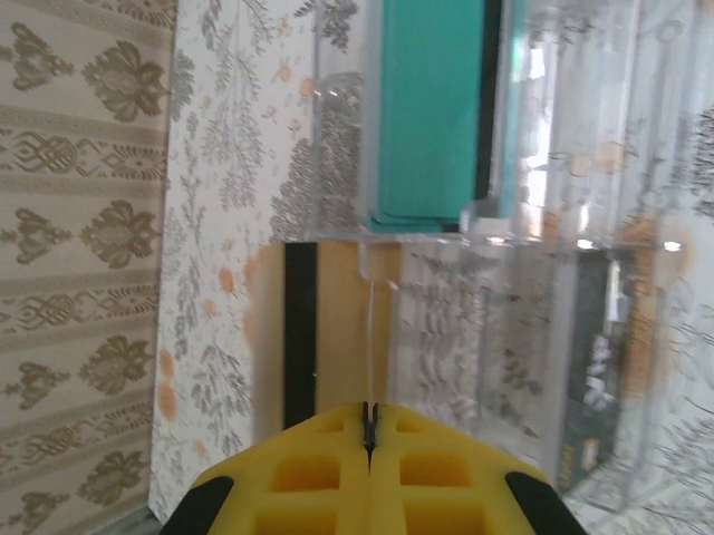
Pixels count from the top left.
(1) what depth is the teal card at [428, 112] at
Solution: 13.3 cm
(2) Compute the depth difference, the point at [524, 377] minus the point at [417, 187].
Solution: 7.1 cm
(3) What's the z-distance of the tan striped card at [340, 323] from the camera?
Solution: 14.8 cm
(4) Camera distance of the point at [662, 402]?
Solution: 17.3 cm
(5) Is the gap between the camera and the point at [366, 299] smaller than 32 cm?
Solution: Yes
